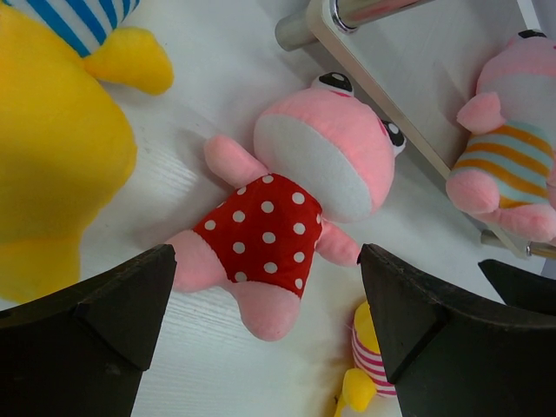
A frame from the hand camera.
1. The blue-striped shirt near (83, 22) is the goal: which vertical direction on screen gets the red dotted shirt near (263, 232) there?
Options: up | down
up
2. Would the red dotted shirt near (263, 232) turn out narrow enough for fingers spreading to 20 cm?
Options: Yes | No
Yes
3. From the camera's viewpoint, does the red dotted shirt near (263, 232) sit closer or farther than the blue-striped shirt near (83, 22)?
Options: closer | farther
farther
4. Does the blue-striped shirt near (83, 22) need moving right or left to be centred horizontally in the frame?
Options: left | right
right
